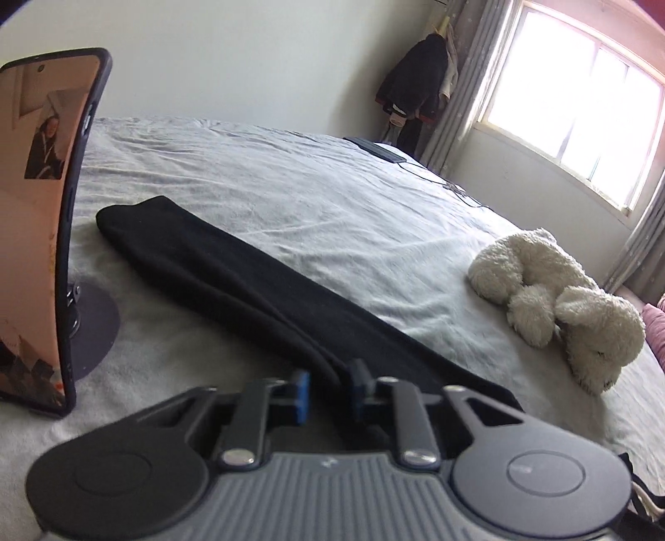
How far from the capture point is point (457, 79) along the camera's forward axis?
1761 mm

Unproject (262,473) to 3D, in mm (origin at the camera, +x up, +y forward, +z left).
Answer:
(-37, 55, 13)

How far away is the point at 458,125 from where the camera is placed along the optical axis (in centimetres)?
189.7

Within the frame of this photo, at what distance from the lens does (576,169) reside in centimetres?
165.7

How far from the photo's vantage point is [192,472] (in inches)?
2.02

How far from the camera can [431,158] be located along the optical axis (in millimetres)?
2117

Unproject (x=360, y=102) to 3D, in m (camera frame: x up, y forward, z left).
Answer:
(1.363, 1.928, -0.235)

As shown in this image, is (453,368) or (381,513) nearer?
(381,513)

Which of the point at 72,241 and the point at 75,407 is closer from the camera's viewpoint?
the point at 75,407

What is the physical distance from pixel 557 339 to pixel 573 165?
2288 millimetres

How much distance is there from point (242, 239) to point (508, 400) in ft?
0.859

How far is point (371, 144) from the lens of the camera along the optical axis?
127.4 centimetres

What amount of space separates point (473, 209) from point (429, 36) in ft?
5.965

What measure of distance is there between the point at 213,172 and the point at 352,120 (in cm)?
196.2

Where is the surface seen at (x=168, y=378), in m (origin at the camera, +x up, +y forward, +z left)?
(-0.043, 0.138, 0.080)

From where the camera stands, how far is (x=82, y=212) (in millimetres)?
222

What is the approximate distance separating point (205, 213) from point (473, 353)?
11.27 inches

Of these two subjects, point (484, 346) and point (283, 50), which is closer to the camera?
point (484, 346)

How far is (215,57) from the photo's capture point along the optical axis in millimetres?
1072

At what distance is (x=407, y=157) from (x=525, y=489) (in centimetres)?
150.6

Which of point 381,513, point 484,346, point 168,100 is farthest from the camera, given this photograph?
point 168,100

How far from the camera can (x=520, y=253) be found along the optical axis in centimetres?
38.3

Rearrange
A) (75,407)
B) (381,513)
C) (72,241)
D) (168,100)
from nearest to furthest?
(381,513), (75,407), (72,241), (168,100)
